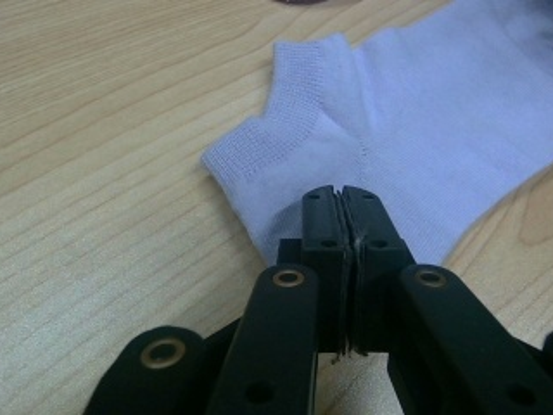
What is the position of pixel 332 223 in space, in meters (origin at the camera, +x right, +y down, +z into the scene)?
(0.012, 0.004, 0.082)

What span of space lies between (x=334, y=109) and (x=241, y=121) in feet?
0.108

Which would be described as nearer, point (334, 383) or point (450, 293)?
point (450, 293)

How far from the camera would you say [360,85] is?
0.451 feet

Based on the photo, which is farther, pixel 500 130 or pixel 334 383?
pixel 500 130

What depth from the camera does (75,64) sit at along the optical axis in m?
0.139

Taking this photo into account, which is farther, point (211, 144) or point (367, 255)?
point (211, 144)

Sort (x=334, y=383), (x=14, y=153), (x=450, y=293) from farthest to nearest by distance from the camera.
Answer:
(x=14, y=153)
(x=334, y=383)
(x=450, y=293)

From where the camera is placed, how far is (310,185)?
10.4 cm

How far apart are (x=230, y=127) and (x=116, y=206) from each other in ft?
0.147

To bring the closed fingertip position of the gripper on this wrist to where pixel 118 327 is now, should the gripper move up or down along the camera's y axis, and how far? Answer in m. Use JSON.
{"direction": "down", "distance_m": 0.023}

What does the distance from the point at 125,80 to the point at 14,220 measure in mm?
59

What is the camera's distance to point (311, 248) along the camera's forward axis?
0.074m

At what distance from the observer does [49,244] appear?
0.108 m

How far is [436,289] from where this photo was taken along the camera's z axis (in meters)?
0.064

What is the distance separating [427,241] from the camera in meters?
0.100

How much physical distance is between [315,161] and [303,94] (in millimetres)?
35

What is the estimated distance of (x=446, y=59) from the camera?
0.148 meters

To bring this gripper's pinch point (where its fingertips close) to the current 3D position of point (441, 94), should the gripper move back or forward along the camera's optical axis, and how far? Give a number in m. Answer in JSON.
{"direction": "forward", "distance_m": 0.027}

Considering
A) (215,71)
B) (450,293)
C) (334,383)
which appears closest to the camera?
(450,293)

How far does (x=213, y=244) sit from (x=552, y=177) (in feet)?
0.401

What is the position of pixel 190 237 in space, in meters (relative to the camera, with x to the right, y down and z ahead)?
(-0.025, 0.009, 0.111)

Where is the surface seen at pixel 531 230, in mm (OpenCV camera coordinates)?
(85, 8, 119)

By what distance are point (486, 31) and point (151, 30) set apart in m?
0.140

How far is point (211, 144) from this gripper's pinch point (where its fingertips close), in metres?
0.050

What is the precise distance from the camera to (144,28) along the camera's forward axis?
0.150m

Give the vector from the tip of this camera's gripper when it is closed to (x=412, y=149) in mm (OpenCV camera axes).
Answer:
(30, -28, 16)
